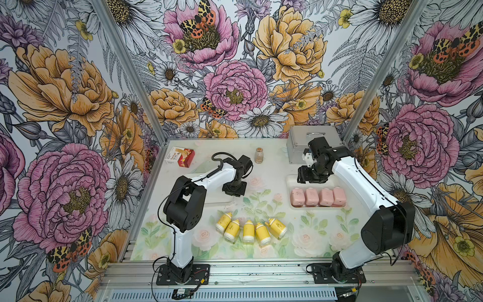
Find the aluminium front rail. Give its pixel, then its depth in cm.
(259, 273), 77.3 cm
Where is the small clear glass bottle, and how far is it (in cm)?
(259, 152), 105.5 cm
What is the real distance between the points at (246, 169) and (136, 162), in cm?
59.1
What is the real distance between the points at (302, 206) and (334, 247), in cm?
21.1
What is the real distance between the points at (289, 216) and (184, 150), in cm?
69.1
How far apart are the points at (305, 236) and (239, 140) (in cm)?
70.2
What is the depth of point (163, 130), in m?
1.217
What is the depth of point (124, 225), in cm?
88.1
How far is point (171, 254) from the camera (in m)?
0.630
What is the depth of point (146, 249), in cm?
81.8
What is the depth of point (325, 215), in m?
0.913
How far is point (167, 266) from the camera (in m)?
0.668
